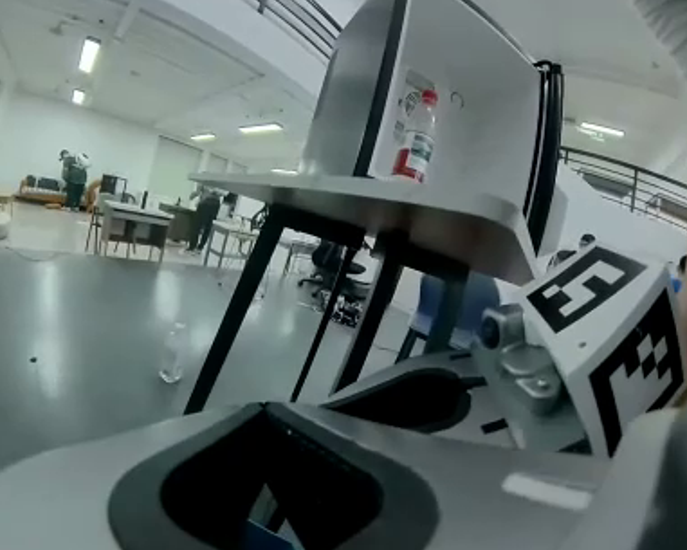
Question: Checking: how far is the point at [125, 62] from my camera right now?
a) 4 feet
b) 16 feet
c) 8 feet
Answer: c

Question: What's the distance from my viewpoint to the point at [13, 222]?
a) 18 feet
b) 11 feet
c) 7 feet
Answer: c

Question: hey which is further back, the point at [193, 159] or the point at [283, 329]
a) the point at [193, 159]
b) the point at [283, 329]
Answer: a

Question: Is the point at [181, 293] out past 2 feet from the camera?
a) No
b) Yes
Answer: b

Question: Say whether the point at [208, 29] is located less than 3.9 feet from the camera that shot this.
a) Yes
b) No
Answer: b

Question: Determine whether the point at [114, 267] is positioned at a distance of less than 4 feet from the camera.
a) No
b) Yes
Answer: a

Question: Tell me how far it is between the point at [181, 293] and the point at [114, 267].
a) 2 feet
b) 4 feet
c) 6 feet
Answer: a

